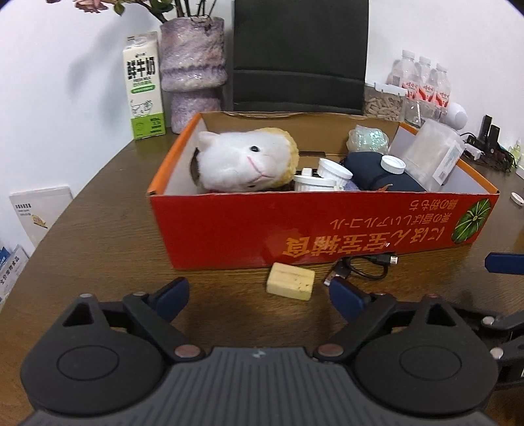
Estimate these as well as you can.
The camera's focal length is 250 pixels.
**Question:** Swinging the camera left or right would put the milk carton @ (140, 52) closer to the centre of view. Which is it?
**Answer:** Left.

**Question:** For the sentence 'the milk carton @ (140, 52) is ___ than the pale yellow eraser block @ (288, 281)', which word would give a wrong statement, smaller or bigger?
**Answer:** Smaller.

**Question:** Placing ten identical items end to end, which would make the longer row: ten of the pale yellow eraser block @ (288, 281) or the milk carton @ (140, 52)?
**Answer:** The milk carton.

